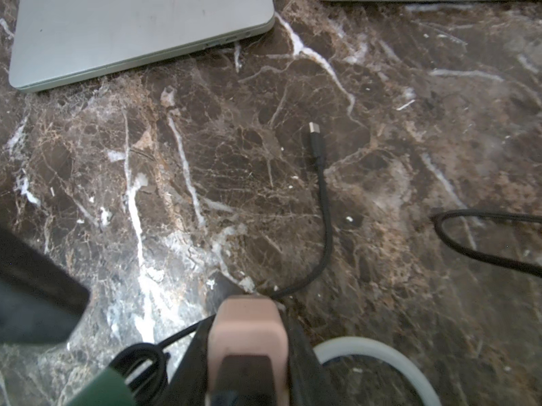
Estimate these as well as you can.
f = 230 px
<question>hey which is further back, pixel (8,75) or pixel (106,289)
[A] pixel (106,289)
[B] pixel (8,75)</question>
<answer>B</answer>
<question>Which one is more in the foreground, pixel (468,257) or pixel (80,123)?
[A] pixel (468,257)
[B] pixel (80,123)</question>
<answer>A</answer>
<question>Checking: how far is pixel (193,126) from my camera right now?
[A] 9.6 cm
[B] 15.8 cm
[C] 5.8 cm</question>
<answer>B</answer>
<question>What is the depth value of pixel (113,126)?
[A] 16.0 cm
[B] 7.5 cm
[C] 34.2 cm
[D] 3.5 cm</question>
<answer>A</answer>
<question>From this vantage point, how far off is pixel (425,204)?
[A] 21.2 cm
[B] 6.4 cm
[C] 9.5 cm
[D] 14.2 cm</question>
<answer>D</answer>
